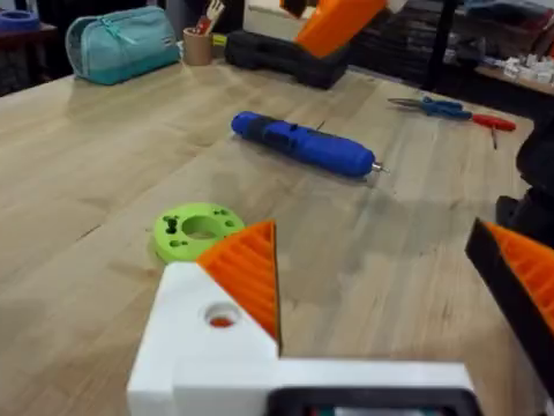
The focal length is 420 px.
Q: Let me know the depth of the surface at (504, 342). In cm, please. Just the number.
A: 37.0
Q: Camera distance of the surface at (477, 86), in cm? Just the number.
A: 129.9
Q: I want to know how far the surface at (244, 209) is from the camera. In cm, please. Just the number.
A: 47.7
Q: Can you tell me whether the surface at (211, 339) or the surface at (119, 49) is closer to the camera?
A: surface at (211, 339)
Q: how far away is the surface at (211, 339) from the surface at (391, 216)
In cm, please. Just the number.
A: 43.6
